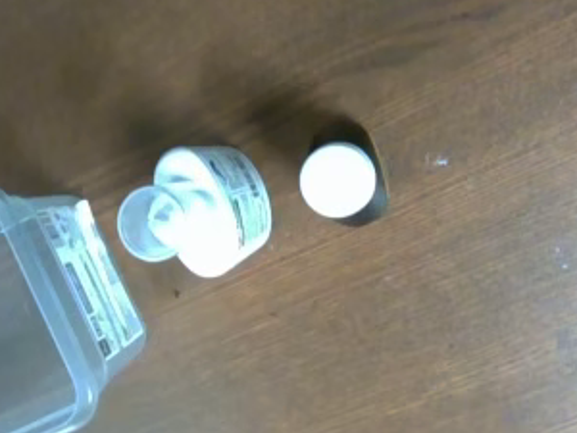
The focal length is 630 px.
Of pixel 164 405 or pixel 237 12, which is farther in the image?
pixel 164 405

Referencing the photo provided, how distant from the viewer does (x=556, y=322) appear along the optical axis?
0.353 metres

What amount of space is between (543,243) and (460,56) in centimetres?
11.1

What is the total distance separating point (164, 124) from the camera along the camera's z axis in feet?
1.248

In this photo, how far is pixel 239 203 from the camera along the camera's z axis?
29.8cm

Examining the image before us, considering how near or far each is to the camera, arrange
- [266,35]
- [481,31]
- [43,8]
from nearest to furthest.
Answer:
[481,31] < [266,35] < [43,8]

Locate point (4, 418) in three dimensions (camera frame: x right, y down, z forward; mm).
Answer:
(-198, 140, 428)

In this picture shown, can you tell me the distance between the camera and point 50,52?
389 millimetres

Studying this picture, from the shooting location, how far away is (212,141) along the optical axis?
1.234ft

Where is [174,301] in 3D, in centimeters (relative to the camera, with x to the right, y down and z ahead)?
(-7.3, 5.3, 39.4)

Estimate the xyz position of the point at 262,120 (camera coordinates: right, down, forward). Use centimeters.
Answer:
(-1.6, -5.7, 36.8)

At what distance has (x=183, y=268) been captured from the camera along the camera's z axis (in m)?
0.390

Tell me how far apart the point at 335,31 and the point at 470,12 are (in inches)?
2.89

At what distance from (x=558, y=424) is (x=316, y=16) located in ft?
0.868

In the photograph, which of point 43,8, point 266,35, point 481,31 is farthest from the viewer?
point 43,8

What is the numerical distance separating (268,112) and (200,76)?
0.048 m

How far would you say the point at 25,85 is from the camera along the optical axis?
0.395m

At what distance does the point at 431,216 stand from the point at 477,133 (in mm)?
52

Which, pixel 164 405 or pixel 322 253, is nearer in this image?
pixel 322 253

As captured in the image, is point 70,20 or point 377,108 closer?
point 377,108

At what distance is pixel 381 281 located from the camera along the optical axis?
1.206 feet

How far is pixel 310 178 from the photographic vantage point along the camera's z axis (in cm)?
25.5

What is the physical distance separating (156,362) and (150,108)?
16.2 cm
